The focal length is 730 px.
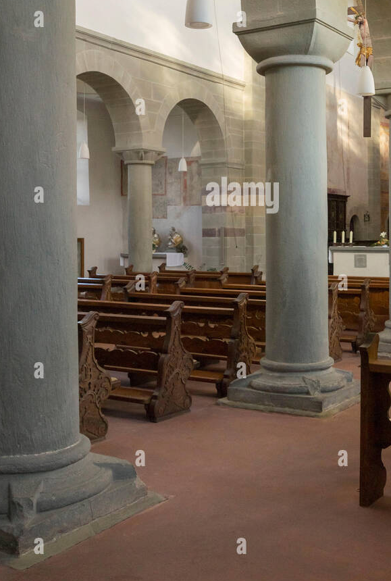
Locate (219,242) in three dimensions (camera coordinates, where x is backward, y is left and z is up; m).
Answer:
(-16.14, -0.52, 1.07)

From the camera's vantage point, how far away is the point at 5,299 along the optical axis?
11.8 ft

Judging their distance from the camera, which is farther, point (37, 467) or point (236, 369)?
point (236, 369)

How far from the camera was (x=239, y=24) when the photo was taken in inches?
251

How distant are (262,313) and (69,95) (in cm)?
468

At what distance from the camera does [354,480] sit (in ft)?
14.8

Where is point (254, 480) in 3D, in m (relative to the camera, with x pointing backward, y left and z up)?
(-4.58, -0.37, -1.15)

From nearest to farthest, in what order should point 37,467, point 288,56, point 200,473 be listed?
1. point 37,467
2. point 200,473
3. point 288,56

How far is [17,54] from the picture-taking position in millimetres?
3483

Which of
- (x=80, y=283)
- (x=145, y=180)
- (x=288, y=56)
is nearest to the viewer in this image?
(x=288, y=56)

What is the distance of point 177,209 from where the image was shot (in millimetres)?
19442

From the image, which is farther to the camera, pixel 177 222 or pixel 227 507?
pixel 177 222

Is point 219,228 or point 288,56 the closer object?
point 288,56

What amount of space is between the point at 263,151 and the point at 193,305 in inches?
424

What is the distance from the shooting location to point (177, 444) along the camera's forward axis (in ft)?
17.6

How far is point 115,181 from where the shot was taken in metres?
20.2

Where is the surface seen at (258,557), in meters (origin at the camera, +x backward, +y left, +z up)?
(-3.49, -0.29, -1.23)

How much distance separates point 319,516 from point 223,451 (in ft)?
4.18

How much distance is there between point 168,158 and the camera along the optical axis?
65.2 ft

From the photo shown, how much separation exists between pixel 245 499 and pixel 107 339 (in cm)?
268

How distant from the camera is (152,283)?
10.7 meters

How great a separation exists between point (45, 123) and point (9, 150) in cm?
22

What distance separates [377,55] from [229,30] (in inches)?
301
